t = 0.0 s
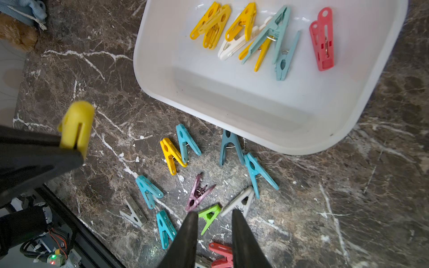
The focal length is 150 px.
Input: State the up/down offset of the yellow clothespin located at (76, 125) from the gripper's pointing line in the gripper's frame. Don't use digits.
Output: Up by five centimetres
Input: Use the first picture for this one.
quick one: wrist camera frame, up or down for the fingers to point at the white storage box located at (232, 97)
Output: Up
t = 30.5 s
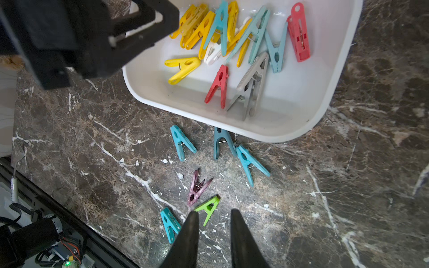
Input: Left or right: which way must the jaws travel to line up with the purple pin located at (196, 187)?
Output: Left
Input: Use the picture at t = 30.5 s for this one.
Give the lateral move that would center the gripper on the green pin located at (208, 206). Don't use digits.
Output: Left by one centimetre
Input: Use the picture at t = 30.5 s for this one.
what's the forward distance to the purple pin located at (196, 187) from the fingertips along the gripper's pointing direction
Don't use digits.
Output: Twelve centimetres
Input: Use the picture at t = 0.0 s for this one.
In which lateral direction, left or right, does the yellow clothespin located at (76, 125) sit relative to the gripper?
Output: Left
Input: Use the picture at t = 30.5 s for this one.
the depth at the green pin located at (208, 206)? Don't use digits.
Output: Twenty-four centimetres
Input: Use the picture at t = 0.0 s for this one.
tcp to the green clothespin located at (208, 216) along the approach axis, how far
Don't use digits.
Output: Nine centimetres
